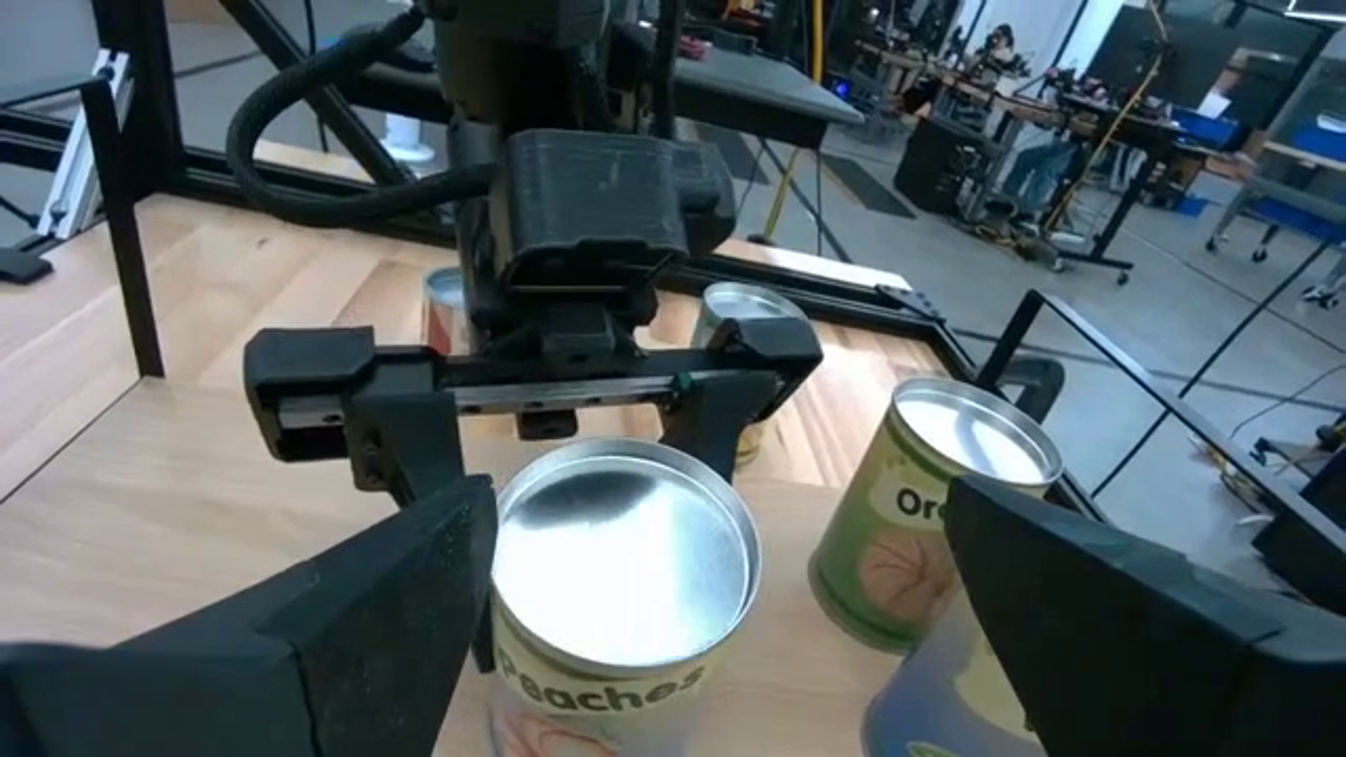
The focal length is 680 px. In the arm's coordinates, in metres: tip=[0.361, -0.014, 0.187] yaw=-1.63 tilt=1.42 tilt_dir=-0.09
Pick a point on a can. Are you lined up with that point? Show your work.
Can: at (955, 432)
Going straight down, the gripper lands: below the image
Error right in the image ~ 0.115 m
Error up in the image ~ 0.135 m
Image right, in the arm's axes = (cos(yaw), sin(yaw)) = (cos(-1.63), sin(-1.63)) = (-0.059, -0.998)
Image up, in the arm's axes = (-sin(yaw), cos(yaw)) = (0.998, -0.059)
Move = error right * image right + error up * image up = 0.115 * (-0.059, -0.998) + 0.135 * (0.998, -0.059) = (0.128, -0.123) m
Goal = tip + move = (0.361, -0.014) + (0.128, -0.123) = (0.489, -0.137) m
Length of the move = sqrt(0.128**2 + (-0.123)**2) = 0.178 m
Lined up (within 0.02 m)? 0.178 >= 0.02, so no
